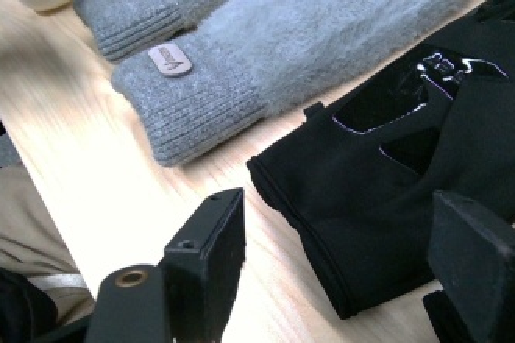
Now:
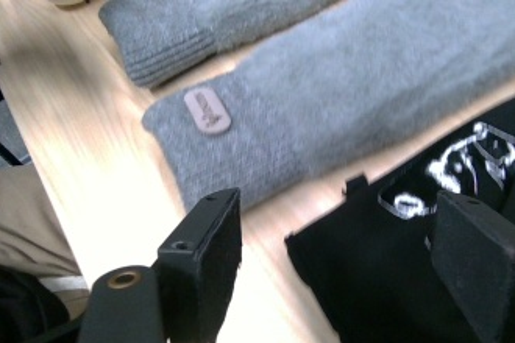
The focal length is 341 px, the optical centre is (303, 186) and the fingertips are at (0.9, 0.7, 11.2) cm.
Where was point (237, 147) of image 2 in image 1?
[198, 85]
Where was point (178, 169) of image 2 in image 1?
[141, 106]
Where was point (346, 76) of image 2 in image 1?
[296, 16]
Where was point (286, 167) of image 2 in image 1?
[245, 100]
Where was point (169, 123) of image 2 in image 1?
[133, 72]
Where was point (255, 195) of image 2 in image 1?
[217, 127]
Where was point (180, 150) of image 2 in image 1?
[143, 90]
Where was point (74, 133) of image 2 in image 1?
[52, 113]
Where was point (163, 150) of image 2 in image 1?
[128, 95]
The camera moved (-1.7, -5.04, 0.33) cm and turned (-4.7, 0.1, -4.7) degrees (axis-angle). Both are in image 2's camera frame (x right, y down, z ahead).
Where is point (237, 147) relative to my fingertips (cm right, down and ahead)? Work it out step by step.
In image 1: (198, 85)
Lens distortion: small
Corrected for the turn = (198, 85) rotated by (4.7, -0.1, 4.7) degrees = (204, 45)
Disparity in y = 45 - 147 = -102 px
Pixels from centre = 45 - 186 = -141 px
Depth = (focal length · move down - pixels from centre · move ahead) / disparity = (341 · (-5.04) - (-141) · 0.33) / (-102) = (-1718.64 - (-46.53)) / (-102) = -1672.11 / (-102) = 16.4 cm
Right of the camera = (x - centre x) · depth / focal length = (237 - 303) · 16.4 / 341 = -3.2 cm
Down from the camera = (y - centre y) · depth / focal length = (147 - 186) · 16.4 / 341 = -1.9 cm
Offset = (right, down, depth) - fingertips = (-3.2, -1.9, 16.4) - (0.9, 0.7, 11.2) = (-4.1, -2.6, 5.2) cm
Would the fingertips close on that exact spot? no
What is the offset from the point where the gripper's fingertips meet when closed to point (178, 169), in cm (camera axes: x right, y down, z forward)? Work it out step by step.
In image 1: (141, 106)
Lens distortion: small
Corrected for the turn = (141, 106) rotated by (4.7, -0.1, 4.7) degrees = (145, 62)
Disparity in y = 62 - 169 = -107 px
Pixels from centre = 62 - 186 = -124 px
Depth = (focal length · move down - pixels from centre · move ahead) / disparity = (341 · (-5.04) - (-124) · 0.33) / (-107) = (-1718.64 - (-40.92)) / (-107) = -1677.72 / (-107) = 15.7 cm
Right of the camera = (x - centre x) · depth / focal length = (178 - 303) · 15.7 / 341 = -5.8 cm
Down from the camera = (y - centre y) · depth / focal length = (169 - 186) · 15.7 / 341 = -0.8 cm
Offset = (right, down, depth) - fingertips = (-5.8, -0.8, 15.7) - (0.9, 0.7, 11.2) = (-6.7, -1.5, 4.5) cm
Would the fingertips close on that exact spot? no
